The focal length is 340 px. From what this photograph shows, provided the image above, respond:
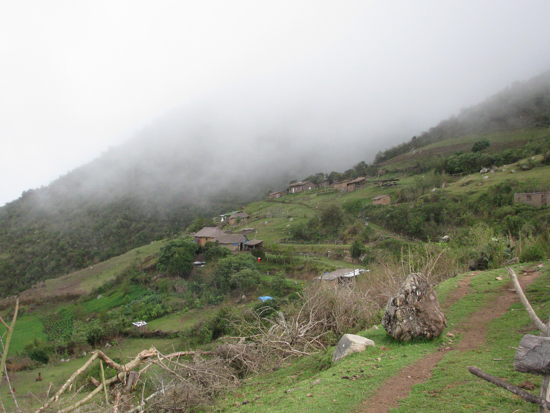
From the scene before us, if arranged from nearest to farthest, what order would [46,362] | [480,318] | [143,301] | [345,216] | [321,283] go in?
[480,318] < [321,283] < [46,362] < [143,301] < [345,216]

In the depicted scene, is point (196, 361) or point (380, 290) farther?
point (380, 290)

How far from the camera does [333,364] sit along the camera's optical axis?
7638 millimetres

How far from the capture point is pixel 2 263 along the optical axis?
6927 centimetres

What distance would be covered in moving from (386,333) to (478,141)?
247 feet

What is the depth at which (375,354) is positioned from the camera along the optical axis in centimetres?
739

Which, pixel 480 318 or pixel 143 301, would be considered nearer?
pixel 480 318

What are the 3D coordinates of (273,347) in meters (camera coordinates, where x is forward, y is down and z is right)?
(9.92, 4.21, -0.04)

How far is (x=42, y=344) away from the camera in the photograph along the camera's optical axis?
3209cm

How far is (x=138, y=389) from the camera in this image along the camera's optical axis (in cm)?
844

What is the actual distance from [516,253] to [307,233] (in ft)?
109

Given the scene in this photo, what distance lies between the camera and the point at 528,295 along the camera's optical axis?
891cm

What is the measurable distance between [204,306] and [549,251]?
30.8 meters

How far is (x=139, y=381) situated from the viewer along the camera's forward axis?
8186mm

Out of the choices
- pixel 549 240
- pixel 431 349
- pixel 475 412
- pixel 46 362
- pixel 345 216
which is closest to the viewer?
pixel 475 412

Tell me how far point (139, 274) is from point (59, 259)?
35622 millimetres

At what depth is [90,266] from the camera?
66976mm

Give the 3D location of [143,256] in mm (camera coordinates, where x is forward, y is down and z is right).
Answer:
(59505, 8868, -23103)

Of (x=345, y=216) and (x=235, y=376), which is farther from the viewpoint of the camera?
(x=345, y=216)

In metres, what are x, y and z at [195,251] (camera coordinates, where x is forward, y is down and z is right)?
(50.89, 6.83, -11.92)

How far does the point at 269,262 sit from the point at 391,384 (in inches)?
1431

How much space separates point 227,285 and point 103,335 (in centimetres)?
1309

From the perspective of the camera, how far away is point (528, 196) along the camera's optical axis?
117ft
